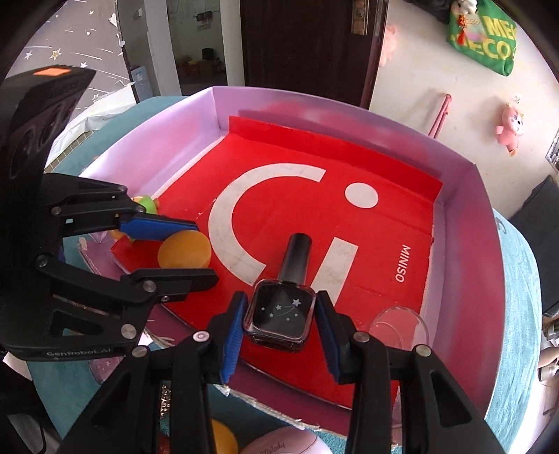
How far does the camera sit from the dark nail polish bottle near (280,314) in centimeters? Round it. Around 10cm
How far does the camera sit from the spot at pixel (399,361) in centimeters? Round it. Around 6cm
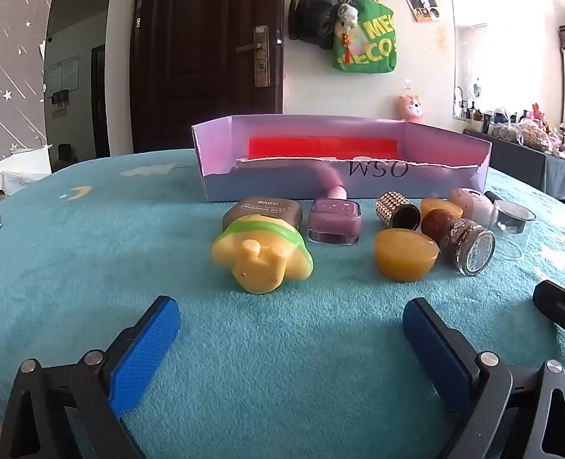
How far does the camera sit from the studded jar near (470,247) in centimeters? Round it. Around 13cm
How far does the camera sit from the purple square bottle near (335,221) in centimeters? Round it. Around 17cm
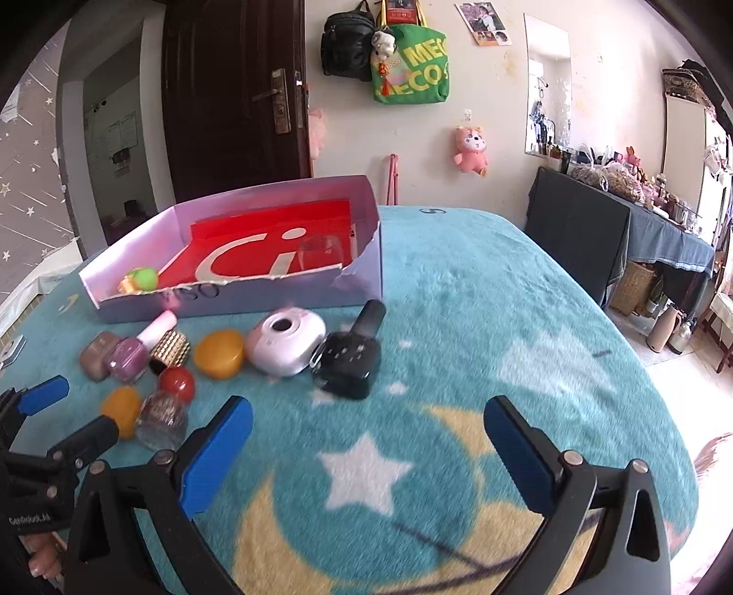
How far does the camera sit from the dark cabinet near (577,229) in centimeters? Round it. Around 88cm
How far does the camera sit from the black bottle near (351,362) in centimeters? Round it. Around 15cm
